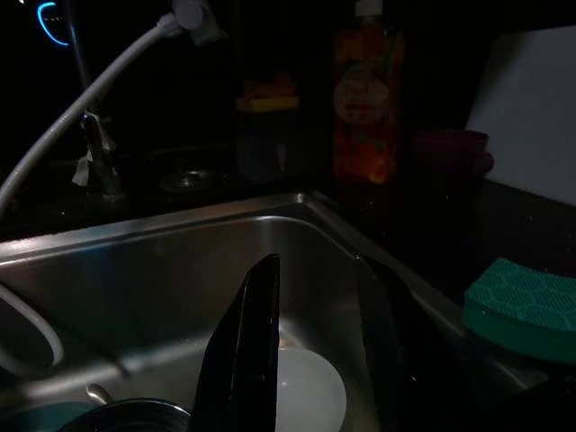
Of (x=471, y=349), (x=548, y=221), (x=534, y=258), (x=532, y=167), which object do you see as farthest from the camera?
(x=532, y=167)

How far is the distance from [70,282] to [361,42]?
1.519 ft

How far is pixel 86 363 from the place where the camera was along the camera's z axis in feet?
1.565

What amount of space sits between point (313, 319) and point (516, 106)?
0.388 metres

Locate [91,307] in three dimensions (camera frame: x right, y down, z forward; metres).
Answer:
(-0.248, 0.126, 0.463)

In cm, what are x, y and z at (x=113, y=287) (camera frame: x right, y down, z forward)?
(-22.0, 10.2, 46.6)

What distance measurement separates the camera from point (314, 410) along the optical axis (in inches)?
15.14

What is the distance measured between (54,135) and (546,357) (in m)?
0.427

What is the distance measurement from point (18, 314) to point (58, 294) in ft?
0.144

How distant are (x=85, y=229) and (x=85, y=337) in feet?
0.467

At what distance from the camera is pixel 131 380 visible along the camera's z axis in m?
0.472

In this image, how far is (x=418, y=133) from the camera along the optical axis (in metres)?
0.493

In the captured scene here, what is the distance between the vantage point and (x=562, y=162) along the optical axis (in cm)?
42.2

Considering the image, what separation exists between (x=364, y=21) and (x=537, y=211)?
0.991 ft

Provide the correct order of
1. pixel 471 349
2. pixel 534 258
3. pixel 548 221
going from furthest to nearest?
1. pixel 548 221
2. pixel 534 258
3. pixel 471 349

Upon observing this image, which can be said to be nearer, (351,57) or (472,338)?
(472,338)

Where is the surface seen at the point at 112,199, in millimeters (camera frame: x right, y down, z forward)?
(-234, -13, 493)

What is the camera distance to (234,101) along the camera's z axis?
562mm

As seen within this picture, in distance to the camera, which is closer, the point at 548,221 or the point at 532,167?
the point at 548,221

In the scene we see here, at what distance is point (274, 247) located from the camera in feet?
1.678

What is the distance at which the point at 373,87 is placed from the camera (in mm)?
452

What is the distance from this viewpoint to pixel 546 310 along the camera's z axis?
0.205 m

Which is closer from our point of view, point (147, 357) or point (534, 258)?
point (534, 258)
